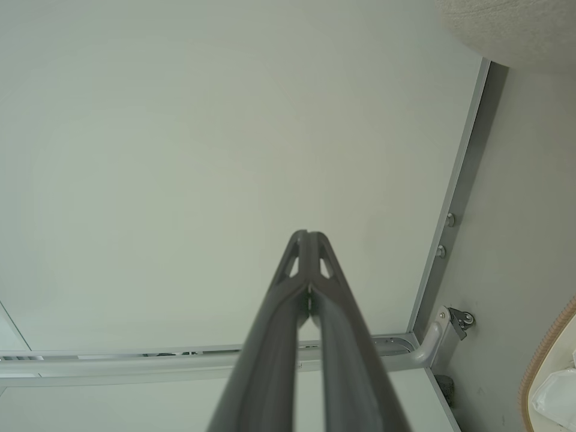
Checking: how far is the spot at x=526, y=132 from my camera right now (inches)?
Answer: 21.6 inches
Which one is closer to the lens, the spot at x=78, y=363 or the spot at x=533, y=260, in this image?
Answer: the spot at x=533, y=260
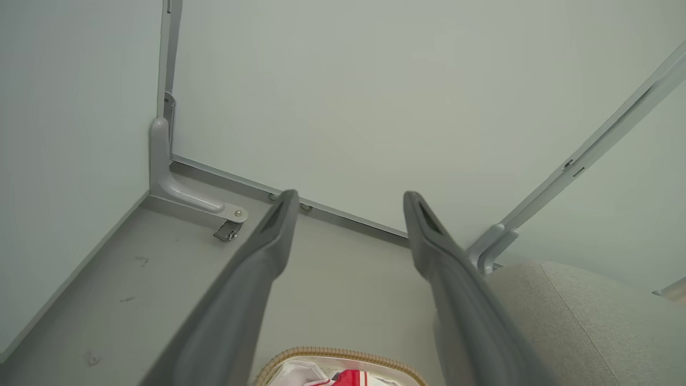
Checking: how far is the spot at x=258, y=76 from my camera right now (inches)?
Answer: 21.3 inches
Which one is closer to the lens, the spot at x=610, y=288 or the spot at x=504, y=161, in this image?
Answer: the spot at x=610, y=288
